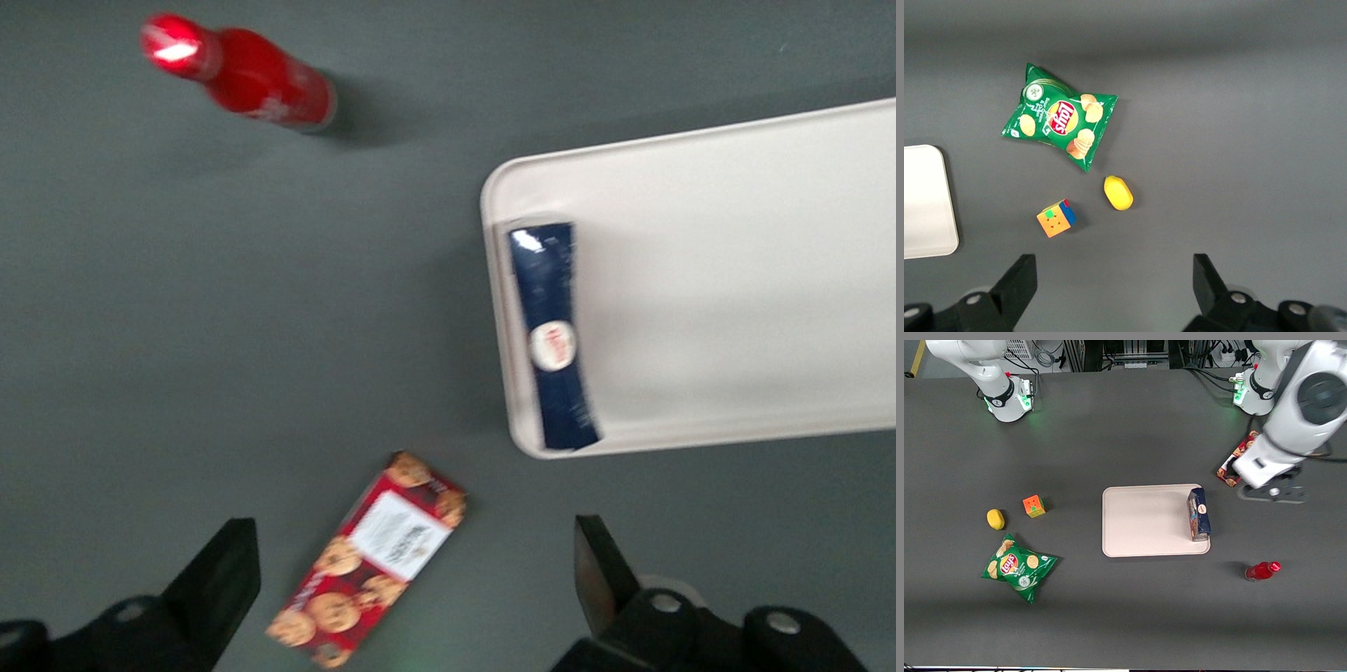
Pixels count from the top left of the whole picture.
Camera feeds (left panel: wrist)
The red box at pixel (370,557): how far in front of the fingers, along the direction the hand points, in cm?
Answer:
31.3
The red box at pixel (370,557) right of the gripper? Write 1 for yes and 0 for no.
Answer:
0
